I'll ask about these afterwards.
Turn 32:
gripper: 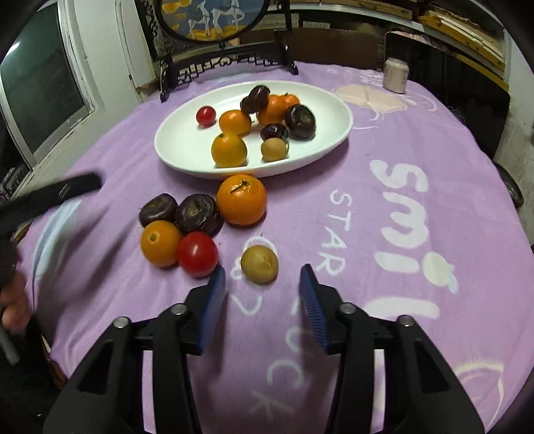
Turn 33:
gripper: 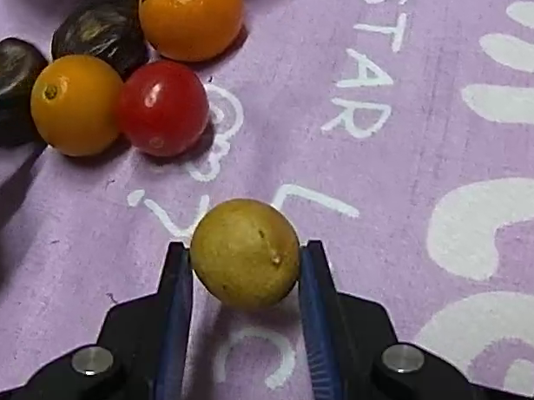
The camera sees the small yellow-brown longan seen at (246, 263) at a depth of 108 mm.
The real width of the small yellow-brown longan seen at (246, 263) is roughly 25 mm.
